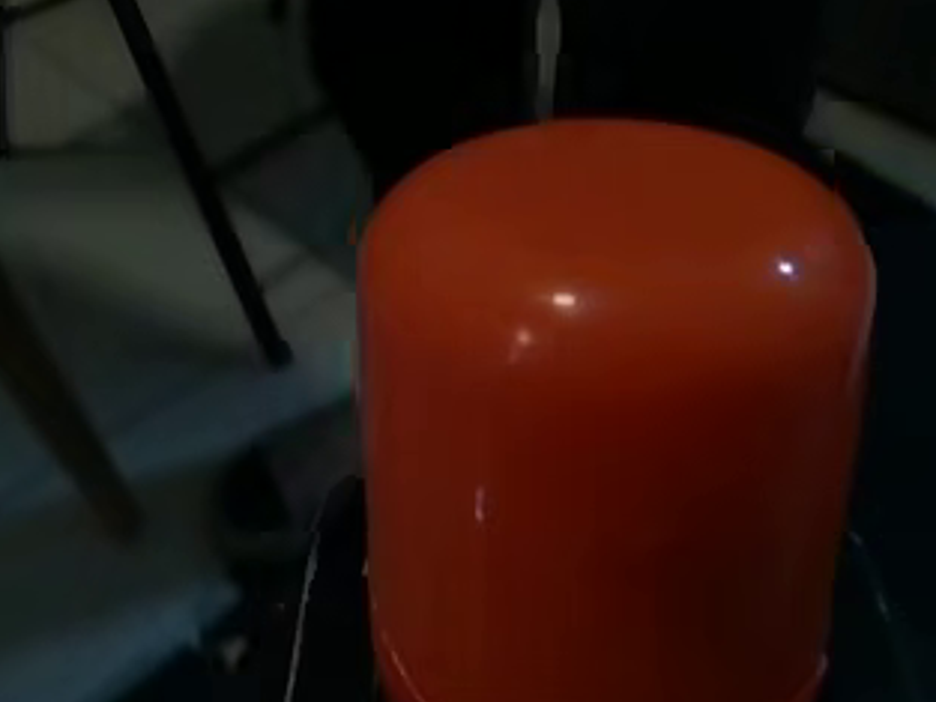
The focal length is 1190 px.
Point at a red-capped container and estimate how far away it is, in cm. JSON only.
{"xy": [614, 315], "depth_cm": 5.7}
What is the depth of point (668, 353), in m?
0.056
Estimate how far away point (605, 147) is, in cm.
7.1
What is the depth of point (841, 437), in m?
0.062
